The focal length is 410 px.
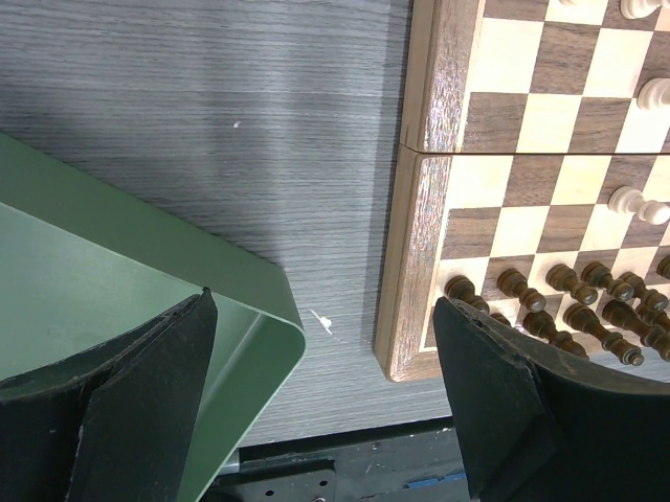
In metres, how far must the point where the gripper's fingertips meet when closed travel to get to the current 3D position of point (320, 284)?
0.092

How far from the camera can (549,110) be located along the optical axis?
198 mm

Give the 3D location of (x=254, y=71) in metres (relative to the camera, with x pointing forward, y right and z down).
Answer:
(0.184, -0.037, -0.082)

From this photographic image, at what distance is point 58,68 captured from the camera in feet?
0.547

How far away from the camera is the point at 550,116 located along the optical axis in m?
0.200

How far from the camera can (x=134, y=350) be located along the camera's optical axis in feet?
0.297

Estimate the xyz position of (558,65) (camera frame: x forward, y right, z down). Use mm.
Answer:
(189, 104, -88)

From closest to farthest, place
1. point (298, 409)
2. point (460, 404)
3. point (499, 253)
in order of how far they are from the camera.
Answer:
point (460, 404), point (499, 253), point (298, 409)

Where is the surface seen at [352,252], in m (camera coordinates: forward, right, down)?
(0.237, 0.009, 0.000)

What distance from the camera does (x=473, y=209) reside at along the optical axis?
213mm

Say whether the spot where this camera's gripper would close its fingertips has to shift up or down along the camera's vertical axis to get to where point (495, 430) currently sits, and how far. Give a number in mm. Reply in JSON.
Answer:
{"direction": "down", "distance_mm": 23}

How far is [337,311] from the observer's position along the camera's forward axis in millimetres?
252

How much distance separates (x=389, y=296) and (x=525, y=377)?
15.8 centimetres

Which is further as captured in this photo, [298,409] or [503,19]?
[298,409]

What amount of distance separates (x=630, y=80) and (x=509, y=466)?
0.205 meters

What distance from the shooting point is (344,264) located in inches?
9.41

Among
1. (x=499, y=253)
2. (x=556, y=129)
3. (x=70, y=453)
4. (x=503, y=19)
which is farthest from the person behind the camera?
(x=499, y=253)

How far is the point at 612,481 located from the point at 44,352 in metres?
0.256

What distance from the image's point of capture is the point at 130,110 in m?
0.179

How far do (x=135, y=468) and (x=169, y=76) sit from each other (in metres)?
0.156

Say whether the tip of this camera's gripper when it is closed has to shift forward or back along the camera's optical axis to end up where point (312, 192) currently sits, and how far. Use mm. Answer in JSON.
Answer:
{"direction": "forward", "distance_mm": 66}

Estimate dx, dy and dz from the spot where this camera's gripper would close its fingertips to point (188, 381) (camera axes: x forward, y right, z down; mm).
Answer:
(-30, -40, 19)

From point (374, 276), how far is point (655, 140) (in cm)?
17.0

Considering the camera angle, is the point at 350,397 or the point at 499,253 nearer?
the point at 499,253

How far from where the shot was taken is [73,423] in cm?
6.6

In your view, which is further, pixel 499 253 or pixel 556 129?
pixel 499 253

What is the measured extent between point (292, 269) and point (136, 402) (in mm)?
148
